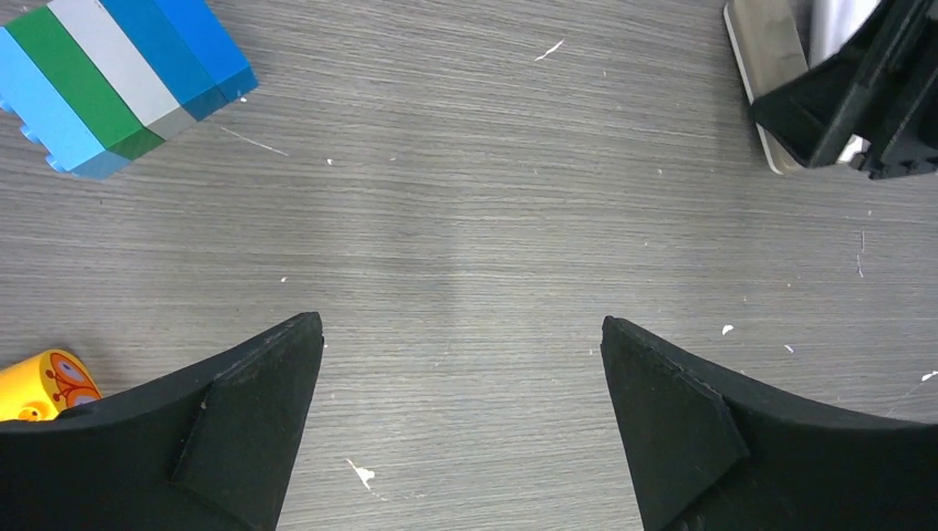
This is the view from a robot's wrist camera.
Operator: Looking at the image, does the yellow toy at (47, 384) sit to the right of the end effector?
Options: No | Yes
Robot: No
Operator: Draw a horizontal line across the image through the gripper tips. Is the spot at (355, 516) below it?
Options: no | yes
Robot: yes
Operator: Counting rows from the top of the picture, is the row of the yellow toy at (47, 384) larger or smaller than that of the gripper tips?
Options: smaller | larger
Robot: larger
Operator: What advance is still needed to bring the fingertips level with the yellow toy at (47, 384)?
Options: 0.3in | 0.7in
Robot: 0.7in
